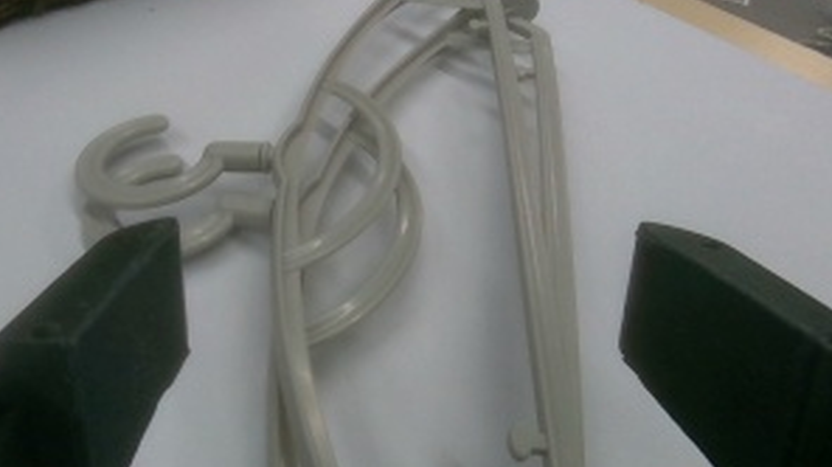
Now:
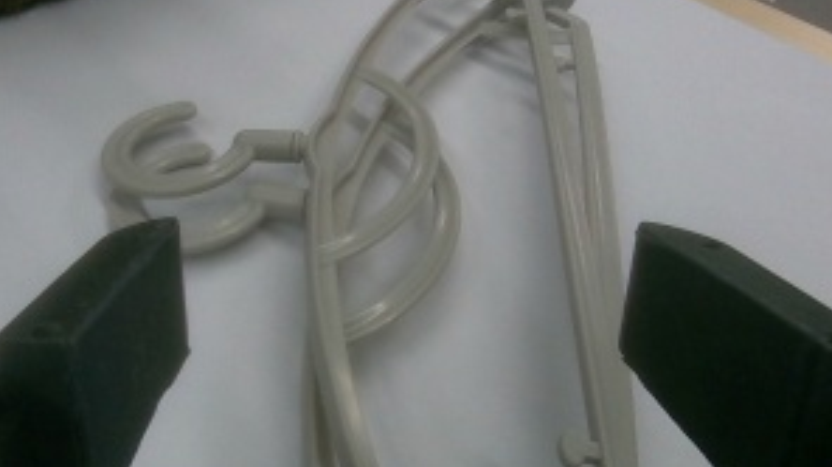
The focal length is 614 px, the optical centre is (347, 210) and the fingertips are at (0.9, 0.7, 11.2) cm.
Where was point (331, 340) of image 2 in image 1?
[293, 344]
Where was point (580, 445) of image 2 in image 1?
[529, 438]
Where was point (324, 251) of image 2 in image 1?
[288, 258]
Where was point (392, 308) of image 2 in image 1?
[358, 308]
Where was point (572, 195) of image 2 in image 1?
[527, 199]
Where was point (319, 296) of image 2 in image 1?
[282, 302]
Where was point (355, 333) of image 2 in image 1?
[318, 336]
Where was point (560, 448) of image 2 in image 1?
[510, 441]
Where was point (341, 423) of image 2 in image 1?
[302, 424]
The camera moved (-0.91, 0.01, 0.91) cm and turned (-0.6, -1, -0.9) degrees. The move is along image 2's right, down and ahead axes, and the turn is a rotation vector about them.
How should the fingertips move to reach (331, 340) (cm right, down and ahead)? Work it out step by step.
In image 1: (293, 344)
Lens distortion: small
Without the rotation = (293, 344) rotated by (0.6, 1, 0.9) degrees = (302, 336)
Parallax in x = 302 - 331 = -29 px
Pixels from centre = 302 - 347 = -45 px
Depth = (focal length * move right - pixels from centre * move ahead) / parallax = (614 * (-0.91) - (-45) * 0.91) / (-29) = (-558.74 - (-40.95)) / (-29) = -517.79 / (-29) = 17.9 cm
Right of the camera = (x - centre x) * depth / focal length = (331 - 347) * 17.9 / 614 = -0.5 cm
Down from the camera = (y - centre y) * depth / focal length = (340 - 210) * 17.9 / 614 = 3.8 cm
Offset = (right, down, depth) - fingertips = (-0.5, 3.8, 17.9) - (0.9, 0.7, 11.2) = (-1.4, 3.1, 6.7) cm
If I closed now, would that point be between the fingertips? no
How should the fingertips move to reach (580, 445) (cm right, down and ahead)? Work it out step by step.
In image 1: (529, 438)
Lens distortion: small
Without the rotation = (529, 438) rotated by (0.6, 1, 0.9) degrees = (536, 435)
Parallax in x = 536 - 580 = -44 px
Pixels from centre = 536 - 347 = 189 px
Depth = (focal length * move right - pixels from centre * move ahead) / parallax = (614 * (-0.91) - 189 * 0.91) / (-44) = (-558.74 - 171.99) / (-44) = -730.73 / (-44) = 16.6 cm
Right of the camera = (x - centre x) * depth / focal length = (580 - 347) * 16.6 / 614 = 6.3 cm
Down from the camera = (y - centre y) * depth / focal length = (445 - 210) * 16.6 / 614 = 6.4 cm
Offset = (right, down, depth) - fingertips = (6.3, 6.4, 16.6) - (0.9, 0.7, 11.2) = (5.4, 5.7, 5.4) cm
If I closed now, would that point be between the fingertips? no
